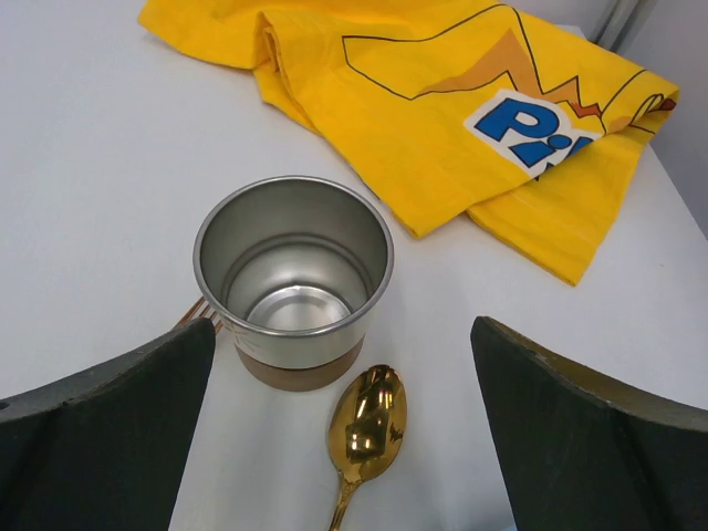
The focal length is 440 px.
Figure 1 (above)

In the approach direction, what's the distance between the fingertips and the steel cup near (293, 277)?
Around 7.1 cm
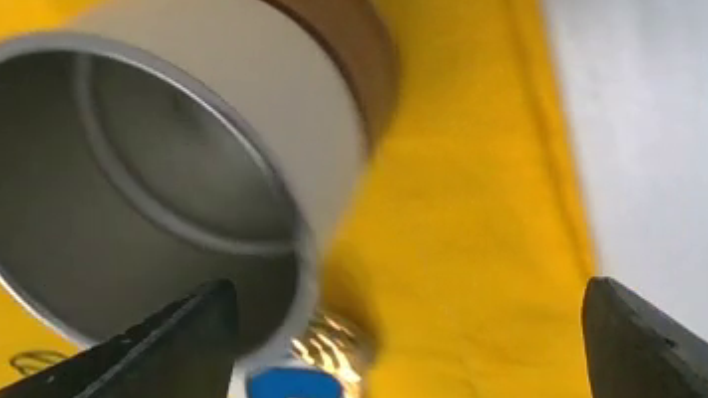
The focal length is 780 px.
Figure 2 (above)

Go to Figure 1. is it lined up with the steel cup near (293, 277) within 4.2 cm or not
No
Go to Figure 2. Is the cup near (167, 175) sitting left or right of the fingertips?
Left
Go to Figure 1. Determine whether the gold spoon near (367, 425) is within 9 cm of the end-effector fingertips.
Yes
